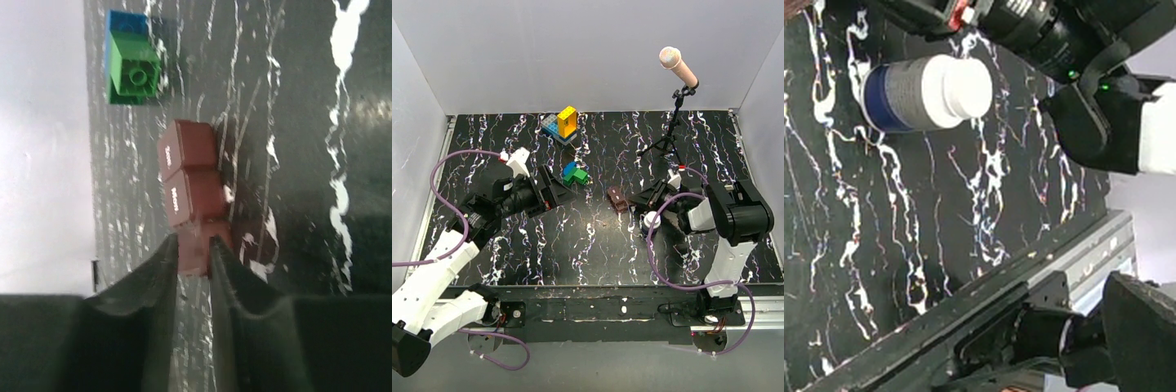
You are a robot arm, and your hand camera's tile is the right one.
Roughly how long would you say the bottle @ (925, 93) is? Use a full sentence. Based on the photo, the length of the bottle @ (925, 93) is estimated at 9.4 centimeters.
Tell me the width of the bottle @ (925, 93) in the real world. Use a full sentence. The bottle @ (925, 93) has a width of 4.8 centimeters.
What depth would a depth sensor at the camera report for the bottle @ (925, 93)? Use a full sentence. From the lens, the bottle @ (925, 93) is about 41.4 centimeters away.
